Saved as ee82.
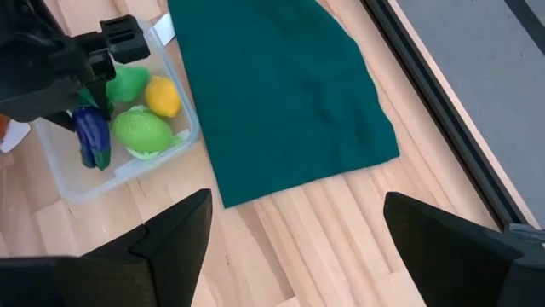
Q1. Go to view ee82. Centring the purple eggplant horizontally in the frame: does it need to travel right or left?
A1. Right.

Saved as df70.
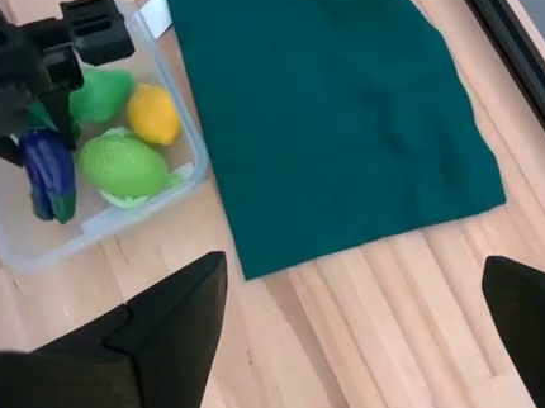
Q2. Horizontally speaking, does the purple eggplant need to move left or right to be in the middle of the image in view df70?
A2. Right.

